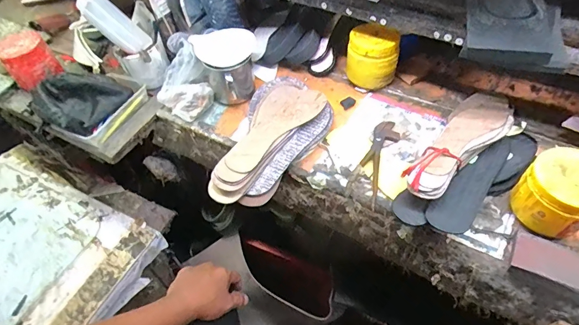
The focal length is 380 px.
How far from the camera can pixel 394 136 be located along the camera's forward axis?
0.659 metres

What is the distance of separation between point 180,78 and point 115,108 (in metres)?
0.136

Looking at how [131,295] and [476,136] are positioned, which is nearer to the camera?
[476,136]

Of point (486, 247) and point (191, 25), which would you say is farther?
point (191, 25)

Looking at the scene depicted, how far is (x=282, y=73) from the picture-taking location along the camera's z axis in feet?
2.602

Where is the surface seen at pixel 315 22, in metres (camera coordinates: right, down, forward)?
(0.052, -0.284, 0.771)

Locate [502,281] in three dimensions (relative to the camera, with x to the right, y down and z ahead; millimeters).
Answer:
(291, 163, 517)

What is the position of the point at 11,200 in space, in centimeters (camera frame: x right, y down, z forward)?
(-58.6, 8.1, 80.0)

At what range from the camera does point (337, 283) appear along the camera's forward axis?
1008 mm

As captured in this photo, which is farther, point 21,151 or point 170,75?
point 21,151

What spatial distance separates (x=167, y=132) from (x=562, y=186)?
0.666 meters

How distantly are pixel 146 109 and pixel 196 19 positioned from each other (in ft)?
0.709

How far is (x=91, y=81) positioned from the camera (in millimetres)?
717

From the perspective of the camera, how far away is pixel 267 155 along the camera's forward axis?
623 mm

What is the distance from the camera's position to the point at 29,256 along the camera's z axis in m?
0.737

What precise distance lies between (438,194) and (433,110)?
0.241m

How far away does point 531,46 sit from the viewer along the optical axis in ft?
1.577

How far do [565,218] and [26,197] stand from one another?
964 mm

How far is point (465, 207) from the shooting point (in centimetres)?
52.8

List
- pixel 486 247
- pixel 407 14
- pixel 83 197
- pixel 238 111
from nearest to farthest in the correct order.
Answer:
pixel 486 247
pixel 407 14
pixel 238 111
pixel 83 197

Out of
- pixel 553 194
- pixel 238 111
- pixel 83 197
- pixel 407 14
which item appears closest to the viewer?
pixel 553 194

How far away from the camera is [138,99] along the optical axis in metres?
0.748

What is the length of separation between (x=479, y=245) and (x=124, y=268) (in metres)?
0.609
